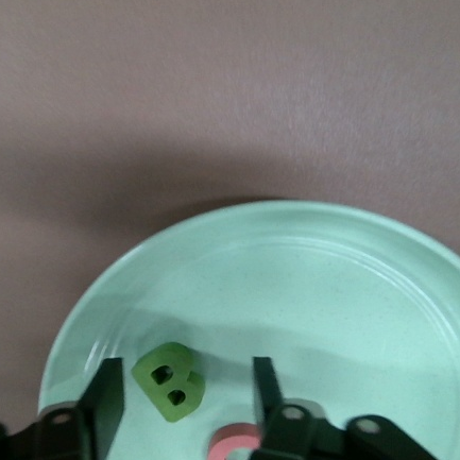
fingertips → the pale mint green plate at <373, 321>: 0.081 meters
